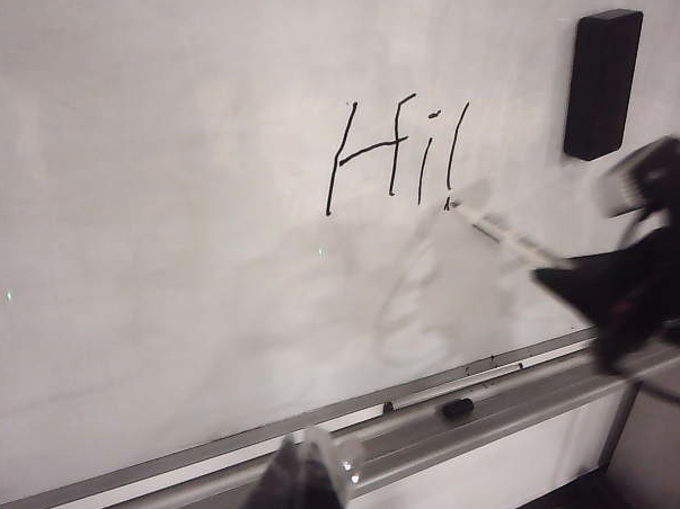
Q1. How much distance separates the camera from the point at (239, 311)? Give it in cm. Leave out the unit.
A1. 40.1

Q2. how far away is the point at (341, 335) from the camera in this shot
Give it in cm. Leave out the unit.
A2. 46.4

Q3. How distant is the point at (341, 335) from the point at (239, 311)? Give it in cm. Leave out the unit.
A3. 10.5

